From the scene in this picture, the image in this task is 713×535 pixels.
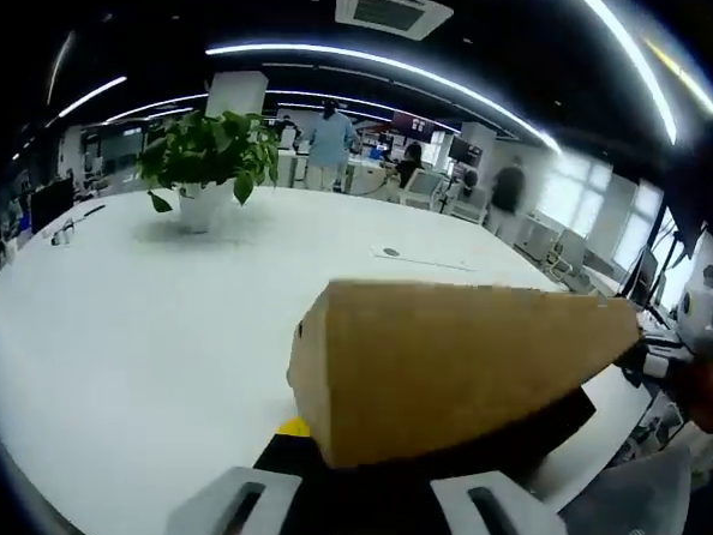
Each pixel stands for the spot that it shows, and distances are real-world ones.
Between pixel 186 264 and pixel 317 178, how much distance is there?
2560 millimetres

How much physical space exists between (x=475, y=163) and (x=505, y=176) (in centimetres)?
54.2

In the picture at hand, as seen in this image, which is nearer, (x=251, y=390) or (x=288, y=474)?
(x=288, y=474)

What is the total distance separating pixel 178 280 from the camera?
357 millimetres

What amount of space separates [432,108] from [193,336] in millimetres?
6057

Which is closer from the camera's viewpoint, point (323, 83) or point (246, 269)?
point (246, 269)

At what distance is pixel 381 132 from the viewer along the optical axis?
5474 mm

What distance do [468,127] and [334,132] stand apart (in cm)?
388.6

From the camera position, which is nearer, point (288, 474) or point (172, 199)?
point (288, 474)

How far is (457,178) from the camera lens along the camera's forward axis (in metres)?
3.199

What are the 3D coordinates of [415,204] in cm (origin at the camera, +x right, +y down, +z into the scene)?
(64.7, -70.7, 269.0)

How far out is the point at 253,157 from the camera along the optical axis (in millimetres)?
519

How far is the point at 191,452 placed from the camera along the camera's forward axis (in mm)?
143

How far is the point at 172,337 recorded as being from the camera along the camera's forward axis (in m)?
0.252

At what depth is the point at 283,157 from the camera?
9.329 feet

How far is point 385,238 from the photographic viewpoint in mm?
695

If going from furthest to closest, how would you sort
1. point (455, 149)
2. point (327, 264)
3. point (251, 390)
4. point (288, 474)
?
point (455, 149) → point (327, 264) → point (251, 390) → point (288, 474)

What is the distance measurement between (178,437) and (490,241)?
1.158 m

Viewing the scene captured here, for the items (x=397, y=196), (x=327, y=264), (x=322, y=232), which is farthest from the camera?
(x=397, y=196)

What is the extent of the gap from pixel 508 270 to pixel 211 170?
864 mm

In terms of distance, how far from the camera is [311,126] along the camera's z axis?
242.4 cm

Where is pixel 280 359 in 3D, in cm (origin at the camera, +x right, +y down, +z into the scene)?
(-9.0, 10.5, 27.1)

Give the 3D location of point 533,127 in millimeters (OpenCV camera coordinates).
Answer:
(3116, -2679, 3232)
